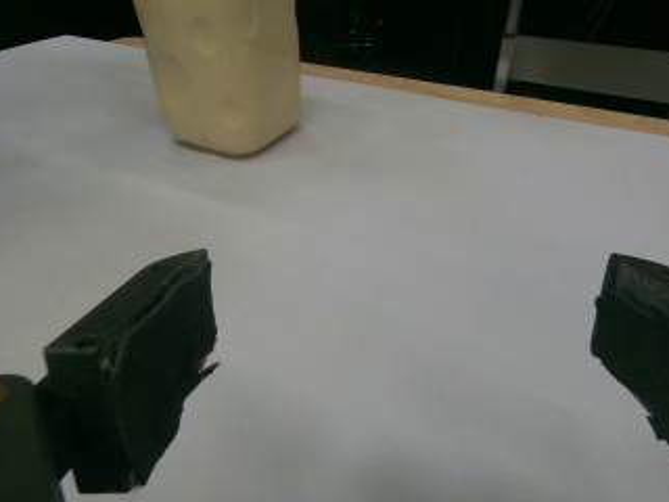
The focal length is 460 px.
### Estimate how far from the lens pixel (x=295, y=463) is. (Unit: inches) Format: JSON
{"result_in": 6.0}

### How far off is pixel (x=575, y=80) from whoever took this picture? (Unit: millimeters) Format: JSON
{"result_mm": 1476}

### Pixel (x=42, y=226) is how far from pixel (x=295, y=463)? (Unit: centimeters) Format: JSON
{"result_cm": 20.6}

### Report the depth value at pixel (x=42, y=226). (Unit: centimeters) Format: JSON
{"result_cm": 26.4}

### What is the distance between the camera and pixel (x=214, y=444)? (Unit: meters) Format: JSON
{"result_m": 0.159}

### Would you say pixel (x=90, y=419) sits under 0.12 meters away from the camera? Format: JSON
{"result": true}

